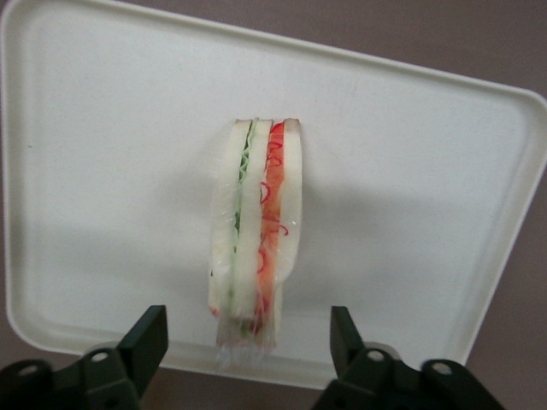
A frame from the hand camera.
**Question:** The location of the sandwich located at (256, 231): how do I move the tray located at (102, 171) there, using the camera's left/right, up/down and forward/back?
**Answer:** Right: 4.6 in / down: 1.6 in / back: 2.5 in

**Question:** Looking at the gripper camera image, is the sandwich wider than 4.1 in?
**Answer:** No

